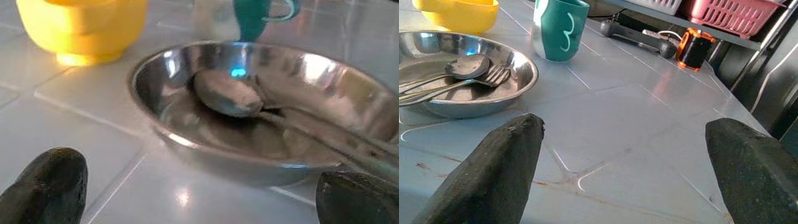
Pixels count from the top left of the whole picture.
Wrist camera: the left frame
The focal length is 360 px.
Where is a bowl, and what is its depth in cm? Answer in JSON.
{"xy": [82, 18], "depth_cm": 25.4}
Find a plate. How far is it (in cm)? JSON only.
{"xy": [336, 96], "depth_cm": 24.8}
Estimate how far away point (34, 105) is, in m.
0.256
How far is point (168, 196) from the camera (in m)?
0.180
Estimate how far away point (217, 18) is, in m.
0.344
